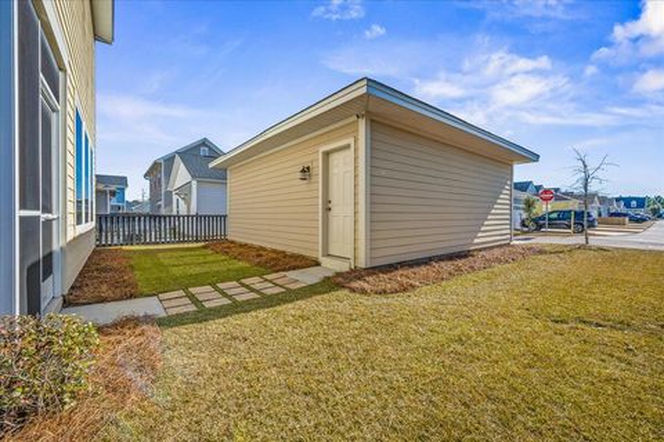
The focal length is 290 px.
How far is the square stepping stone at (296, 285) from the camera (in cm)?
458.2
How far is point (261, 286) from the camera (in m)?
4.615
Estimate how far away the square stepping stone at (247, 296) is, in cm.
402.0
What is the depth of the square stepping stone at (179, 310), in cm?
345.3
